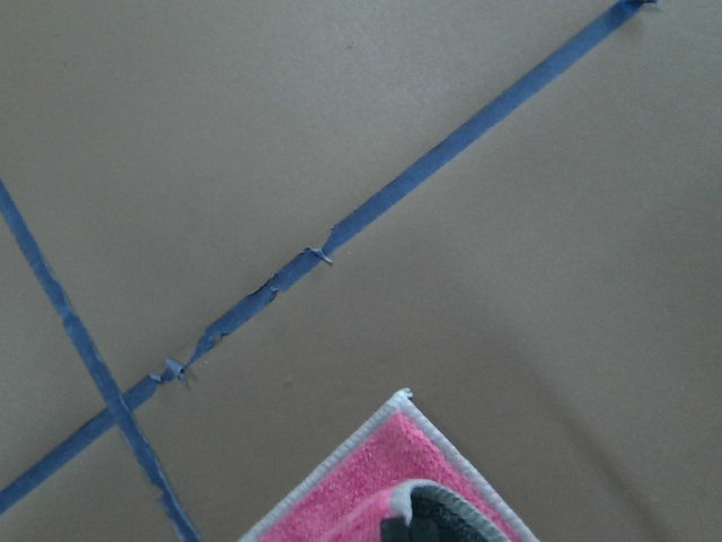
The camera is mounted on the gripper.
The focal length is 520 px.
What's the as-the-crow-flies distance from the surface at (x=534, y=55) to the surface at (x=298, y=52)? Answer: 11.8cm.
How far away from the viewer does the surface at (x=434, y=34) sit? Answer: 25.8cm.
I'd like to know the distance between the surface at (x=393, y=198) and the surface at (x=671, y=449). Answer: 15.8cm.
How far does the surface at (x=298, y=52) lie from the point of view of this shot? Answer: 27.3cm.
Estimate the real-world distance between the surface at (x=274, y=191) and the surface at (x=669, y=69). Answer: 19.1cm.
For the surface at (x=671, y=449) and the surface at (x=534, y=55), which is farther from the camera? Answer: The surface at (x=534, y=55).
